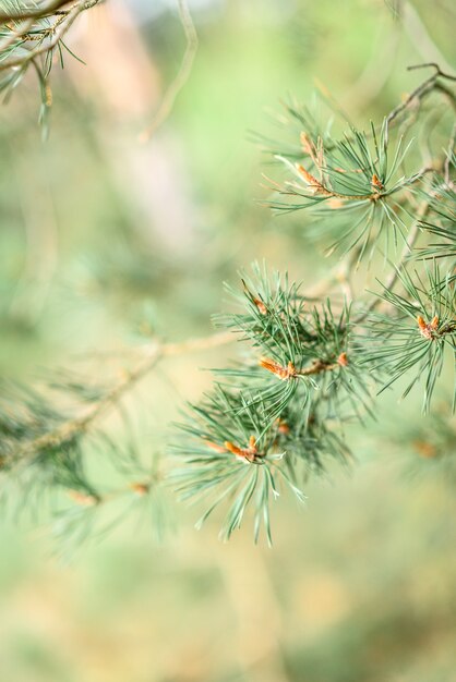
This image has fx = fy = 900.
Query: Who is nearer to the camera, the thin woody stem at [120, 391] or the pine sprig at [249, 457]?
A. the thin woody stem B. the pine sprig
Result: B.
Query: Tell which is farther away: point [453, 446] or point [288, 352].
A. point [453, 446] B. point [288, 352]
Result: A.
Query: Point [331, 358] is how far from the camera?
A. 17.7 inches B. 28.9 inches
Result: A.
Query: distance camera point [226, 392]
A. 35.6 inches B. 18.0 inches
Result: B.
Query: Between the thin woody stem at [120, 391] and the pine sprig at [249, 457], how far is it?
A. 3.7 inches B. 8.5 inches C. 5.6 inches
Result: C.
